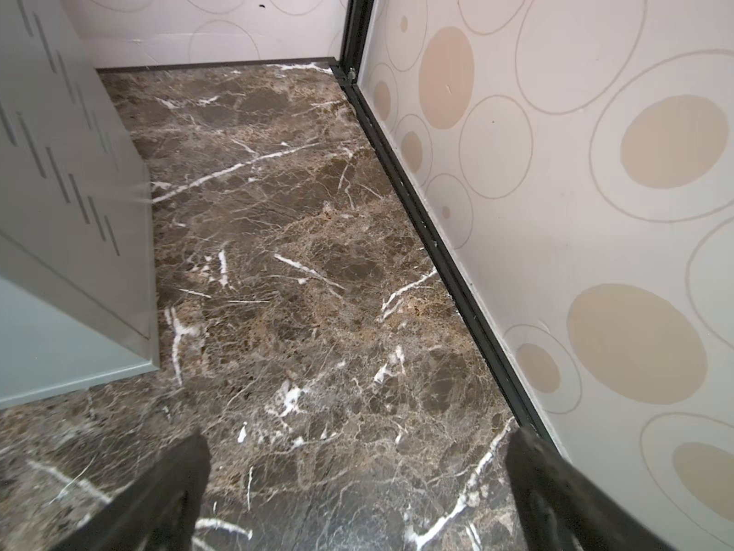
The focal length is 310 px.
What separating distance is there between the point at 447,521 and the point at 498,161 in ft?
1.126

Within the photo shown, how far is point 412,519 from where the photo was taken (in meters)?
0.269

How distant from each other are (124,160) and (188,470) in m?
0.293

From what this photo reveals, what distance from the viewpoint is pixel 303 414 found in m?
0.281

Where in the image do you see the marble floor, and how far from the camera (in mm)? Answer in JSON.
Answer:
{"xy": [302, 239], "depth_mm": 355}

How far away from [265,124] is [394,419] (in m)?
0.380

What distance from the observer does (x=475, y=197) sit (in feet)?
1.303

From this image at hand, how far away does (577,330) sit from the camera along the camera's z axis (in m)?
0.322

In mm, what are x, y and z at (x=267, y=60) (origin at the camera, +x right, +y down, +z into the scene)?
(-160, -322, 485)

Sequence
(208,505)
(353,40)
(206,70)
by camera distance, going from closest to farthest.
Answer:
(208,505) → (206,70) → (353,40)

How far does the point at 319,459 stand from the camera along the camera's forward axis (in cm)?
27.0

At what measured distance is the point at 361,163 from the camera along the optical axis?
42.4cm

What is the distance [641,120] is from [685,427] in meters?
0.236

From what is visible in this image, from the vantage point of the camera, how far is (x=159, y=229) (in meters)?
0.319

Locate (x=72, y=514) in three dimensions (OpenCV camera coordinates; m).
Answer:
(-0.213, 0.161, 0.218)

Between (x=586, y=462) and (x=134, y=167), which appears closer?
(x=134, y=167)

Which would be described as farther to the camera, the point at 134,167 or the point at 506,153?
the point at 506,153

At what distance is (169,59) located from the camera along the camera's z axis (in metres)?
0.438
